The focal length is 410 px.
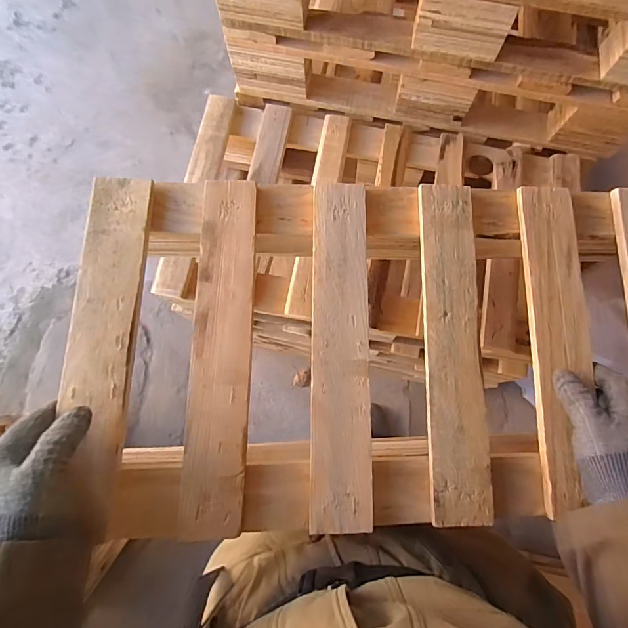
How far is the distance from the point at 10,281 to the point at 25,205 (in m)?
0.280

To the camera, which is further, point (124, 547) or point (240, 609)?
point (124, 547)

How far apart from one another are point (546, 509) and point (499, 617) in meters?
0.151

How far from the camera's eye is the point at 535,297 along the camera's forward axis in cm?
42.6

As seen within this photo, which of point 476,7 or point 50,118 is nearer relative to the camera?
point 476,7

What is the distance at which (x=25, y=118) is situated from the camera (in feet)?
5.360

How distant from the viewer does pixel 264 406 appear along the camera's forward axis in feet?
4.523

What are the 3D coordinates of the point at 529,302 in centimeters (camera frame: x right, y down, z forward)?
(24.3, -1.5, 43.2)

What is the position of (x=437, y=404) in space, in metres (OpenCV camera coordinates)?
(0.129, 0.089, 0.417)

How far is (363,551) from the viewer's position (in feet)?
1.393

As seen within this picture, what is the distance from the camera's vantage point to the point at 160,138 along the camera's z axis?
1.523 m

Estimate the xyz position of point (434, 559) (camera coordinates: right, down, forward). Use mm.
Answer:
(122, 236, 419)

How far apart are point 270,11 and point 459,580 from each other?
2.284ft

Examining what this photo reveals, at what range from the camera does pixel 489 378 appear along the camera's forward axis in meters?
0.820

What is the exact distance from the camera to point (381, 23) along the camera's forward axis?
531mm

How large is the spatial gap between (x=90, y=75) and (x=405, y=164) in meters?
1.583

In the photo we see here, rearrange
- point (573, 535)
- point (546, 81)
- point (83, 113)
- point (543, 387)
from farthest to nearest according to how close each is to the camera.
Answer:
point (83, 113), point (546, 81), point (543, 387), point (573, 535)

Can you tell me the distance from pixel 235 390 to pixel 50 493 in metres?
0.154

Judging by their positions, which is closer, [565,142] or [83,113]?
[565,142]

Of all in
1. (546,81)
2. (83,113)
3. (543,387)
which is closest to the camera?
(543,387)

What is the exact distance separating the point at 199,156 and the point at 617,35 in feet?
2.054

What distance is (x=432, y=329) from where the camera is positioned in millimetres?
425

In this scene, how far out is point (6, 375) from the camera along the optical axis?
1463mm
